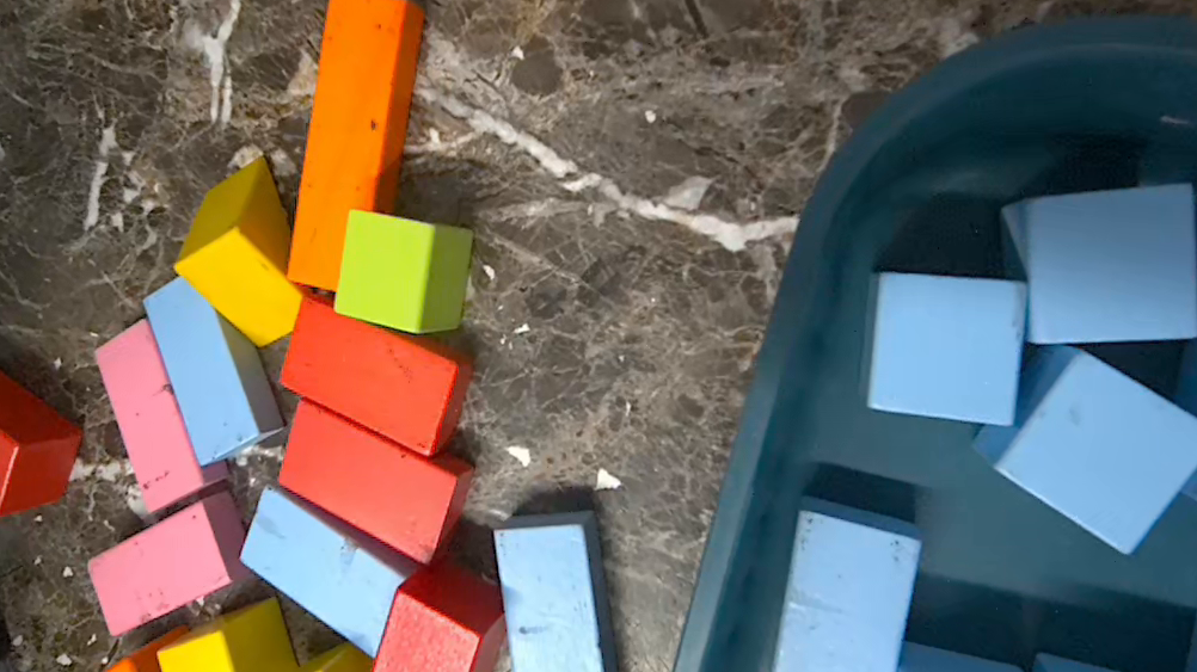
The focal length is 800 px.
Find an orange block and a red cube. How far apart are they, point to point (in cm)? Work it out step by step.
Orange block: pixel (369, 49), depth ≈ 25.4 cm
Red cube: pixel (441, 641), depth ≈ 23.2 cm
Difference across the image ≈ 16.7 cm
Depth difference = 25.4 - 23.2 = 2.2 cm
Total distance = √(difference across the image² + depth difference²) = √(16.7² + 2.2²) = 16.8 cm
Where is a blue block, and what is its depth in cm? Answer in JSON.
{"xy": [855, 556], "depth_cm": 20.3}
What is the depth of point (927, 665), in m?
0.20
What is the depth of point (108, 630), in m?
0.32
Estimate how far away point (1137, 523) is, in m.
0.17
